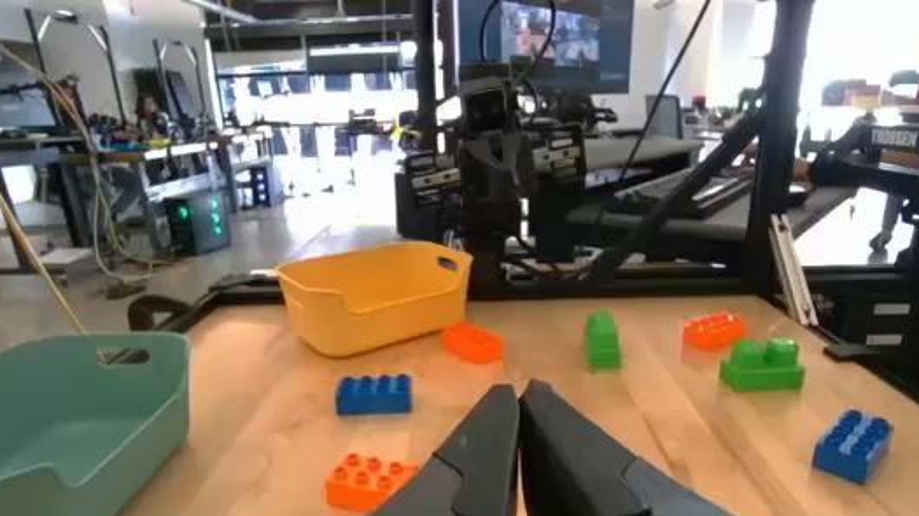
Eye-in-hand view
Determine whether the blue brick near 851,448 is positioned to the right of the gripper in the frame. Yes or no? yes
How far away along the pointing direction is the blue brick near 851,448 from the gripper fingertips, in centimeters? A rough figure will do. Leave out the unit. 23
